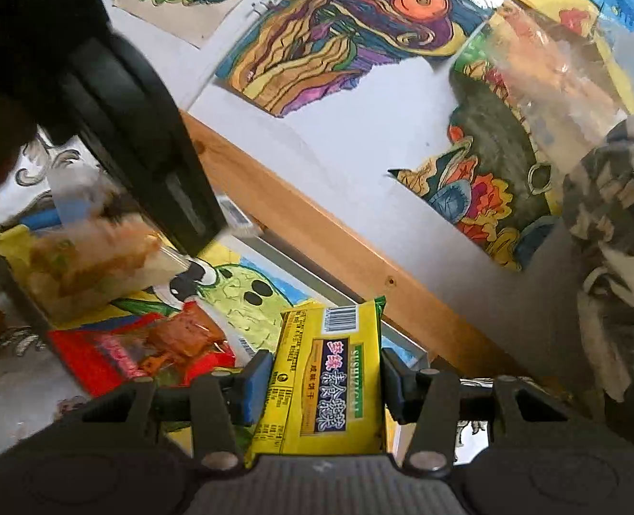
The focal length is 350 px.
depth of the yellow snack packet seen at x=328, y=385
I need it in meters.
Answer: 0.124 m
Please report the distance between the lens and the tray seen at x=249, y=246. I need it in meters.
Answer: 0.403 m
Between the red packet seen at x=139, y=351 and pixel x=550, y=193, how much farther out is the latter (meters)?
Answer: 0.235 m
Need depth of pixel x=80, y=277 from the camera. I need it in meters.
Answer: 0.202 m
